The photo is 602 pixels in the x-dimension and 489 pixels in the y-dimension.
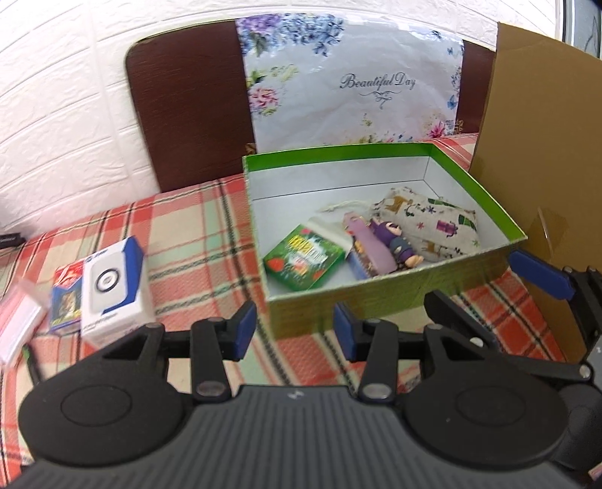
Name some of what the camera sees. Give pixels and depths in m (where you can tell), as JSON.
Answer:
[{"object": "small card box", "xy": [66, 299], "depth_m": 0.235}, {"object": "dark brown board", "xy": [188, 113], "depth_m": 0.355}, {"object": "flowery bag", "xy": [354, 90], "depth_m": 0.415}, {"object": "small green packet", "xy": [304, 260], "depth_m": 0.263}, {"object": "tall brown cardboard wall", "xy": [542, 151]}, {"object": "green box", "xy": [395, 290], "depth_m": 0.210}]

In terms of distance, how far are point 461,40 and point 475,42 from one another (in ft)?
0.252

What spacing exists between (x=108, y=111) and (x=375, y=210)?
396 millimetres

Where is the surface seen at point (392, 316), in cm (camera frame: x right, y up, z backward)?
(9.1, -6.7, -24.3)

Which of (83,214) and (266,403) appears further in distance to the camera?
(83,214)

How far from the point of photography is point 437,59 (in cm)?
41.4

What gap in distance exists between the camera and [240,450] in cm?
4.2

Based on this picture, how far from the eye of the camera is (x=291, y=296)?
0.185 m

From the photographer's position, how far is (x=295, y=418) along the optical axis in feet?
0.169

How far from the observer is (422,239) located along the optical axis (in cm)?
26.5

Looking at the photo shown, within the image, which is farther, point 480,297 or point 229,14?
point 229,14

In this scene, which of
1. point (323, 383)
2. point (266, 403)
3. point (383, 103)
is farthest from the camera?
point (383, 103)

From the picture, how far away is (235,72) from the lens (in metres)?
0.337

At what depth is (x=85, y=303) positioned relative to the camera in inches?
8.62

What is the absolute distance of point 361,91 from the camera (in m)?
0.418

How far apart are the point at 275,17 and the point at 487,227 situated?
1.296ft

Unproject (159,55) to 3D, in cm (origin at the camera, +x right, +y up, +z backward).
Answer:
(-18.1, 25.4, -28.6)

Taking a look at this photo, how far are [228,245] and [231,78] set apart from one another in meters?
0.237
